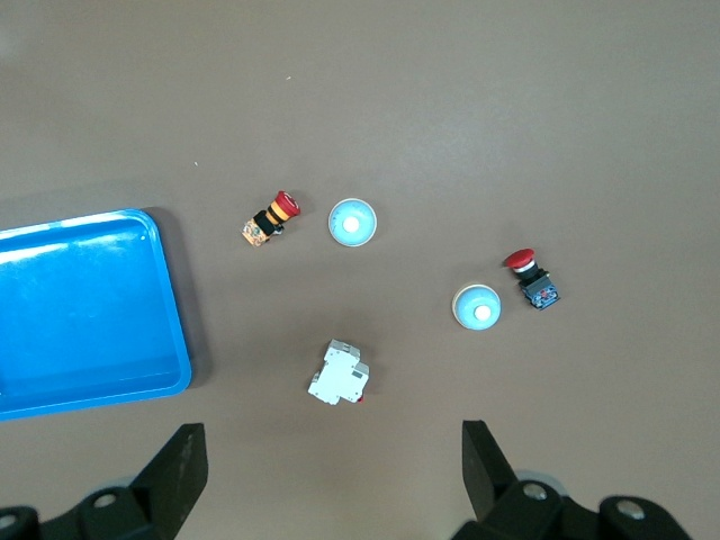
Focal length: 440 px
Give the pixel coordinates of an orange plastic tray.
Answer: I can't answer that: there isn't an orange plastic tray in the photo.
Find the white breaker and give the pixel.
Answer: (340, 375)
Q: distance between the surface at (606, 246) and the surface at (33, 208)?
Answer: ~78.9 cm
